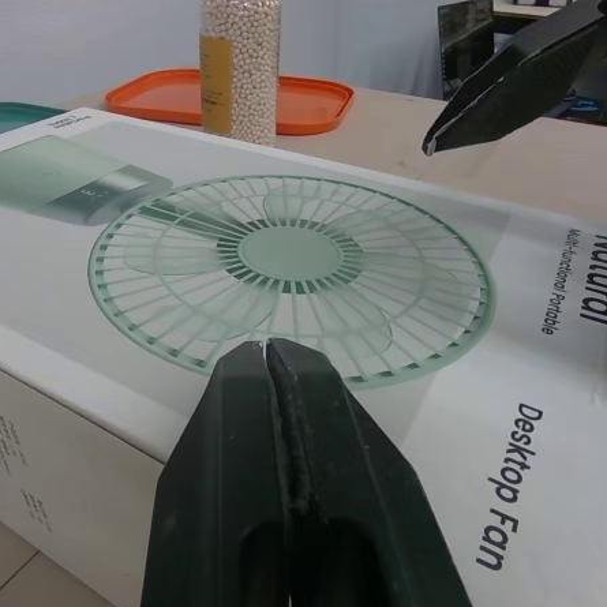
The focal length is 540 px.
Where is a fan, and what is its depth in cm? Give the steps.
Pixel: (334, 266)
Edge pixels: (91, 258), (493, 298)
Size in the image = √((493 - 91)² + (298 - 258)²) = 404 px
Real size ≈ 10.5 cm
Depth = focal length × real size / size in the image = 540 × 10.5 / 404 = 14.0 cm
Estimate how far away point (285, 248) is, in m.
0.153
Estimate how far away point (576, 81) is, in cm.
15.1
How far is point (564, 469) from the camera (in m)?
0.095
